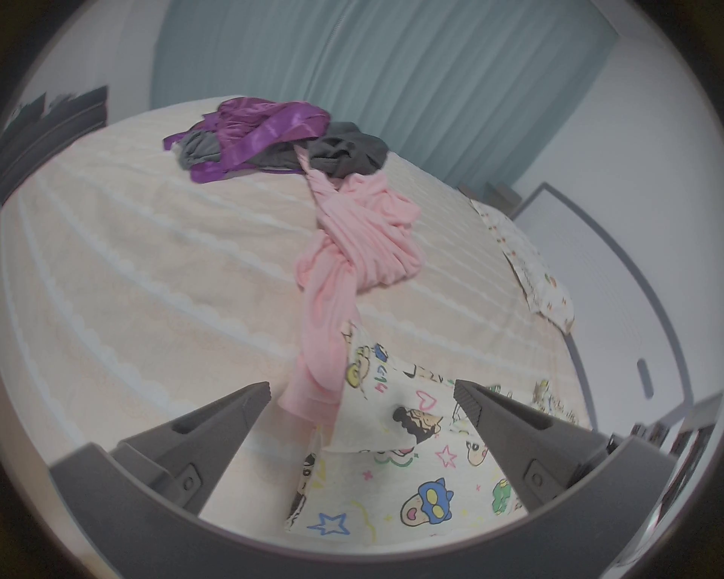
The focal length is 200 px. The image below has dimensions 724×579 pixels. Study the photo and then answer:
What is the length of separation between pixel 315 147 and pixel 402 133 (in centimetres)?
120.5

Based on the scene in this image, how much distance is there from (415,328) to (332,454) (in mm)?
173

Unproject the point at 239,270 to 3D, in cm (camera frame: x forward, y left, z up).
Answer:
(18.2, 12.5, 2.0)

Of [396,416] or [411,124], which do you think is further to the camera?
[411,124]

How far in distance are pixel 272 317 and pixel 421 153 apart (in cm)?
151.9

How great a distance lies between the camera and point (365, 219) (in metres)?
0.252

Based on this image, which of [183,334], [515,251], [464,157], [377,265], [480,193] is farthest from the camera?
[480,193]

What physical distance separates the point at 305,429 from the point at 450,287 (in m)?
0.318

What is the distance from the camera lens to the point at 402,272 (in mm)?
252

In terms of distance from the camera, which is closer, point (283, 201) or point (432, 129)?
point (283, 201)

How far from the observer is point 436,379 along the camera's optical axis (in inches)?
7.45

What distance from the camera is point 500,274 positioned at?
53.0 cm

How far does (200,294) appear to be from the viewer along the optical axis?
15.0 centimetres

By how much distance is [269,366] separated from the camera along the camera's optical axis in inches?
5.76

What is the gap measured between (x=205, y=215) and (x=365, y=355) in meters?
0.258

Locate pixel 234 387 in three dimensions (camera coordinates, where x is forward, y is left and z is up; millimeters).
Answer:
(124, 96, -75)

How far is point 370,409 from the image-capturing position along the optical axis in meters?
0.130

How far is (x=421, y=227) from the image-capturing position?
441mm

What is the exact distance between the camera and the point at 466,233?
1.979 ft

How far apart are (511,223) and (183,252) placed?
3.974 feet

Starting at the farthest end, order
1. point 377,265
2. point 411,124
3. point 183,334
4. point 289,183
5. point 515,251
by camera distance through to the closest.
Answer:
point 411,124
point 515,251
point 289,183
point 377,265
point 183,334

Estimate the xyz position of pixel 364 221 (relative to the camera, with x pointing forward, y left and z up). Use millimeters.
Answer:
(249, -5, 90)

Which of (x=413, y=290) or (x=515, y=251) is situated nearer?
(x=413, y=290)
